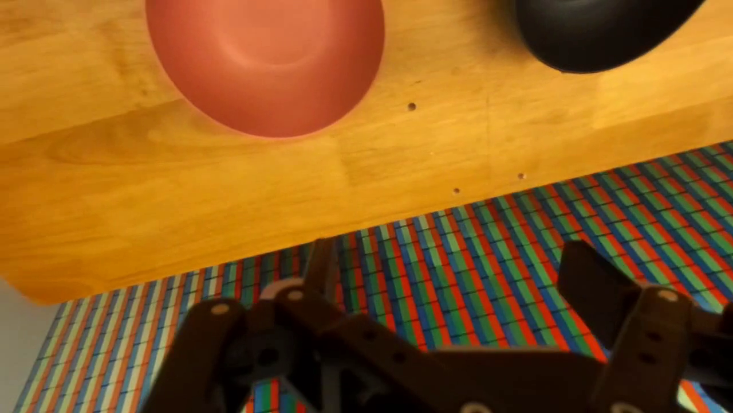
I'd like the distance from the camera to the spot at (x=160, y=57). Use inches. In this image, the depth of the spot at (x=160, y=57) is roughly 12 in.
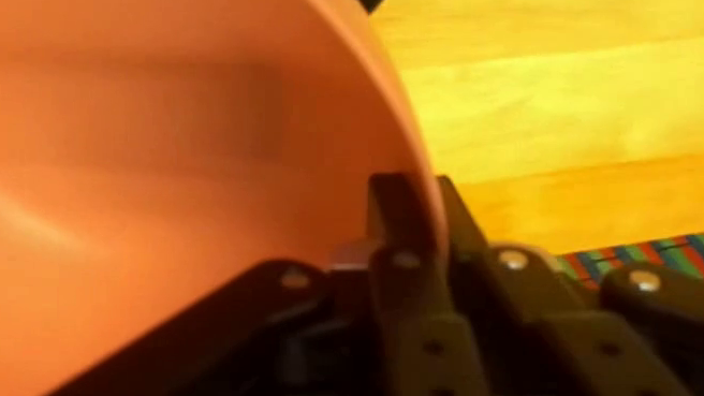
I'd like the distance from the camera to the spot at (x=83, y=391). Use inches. In this image, the depth of the spot at (x=83, y=391) is roughly 4 in.
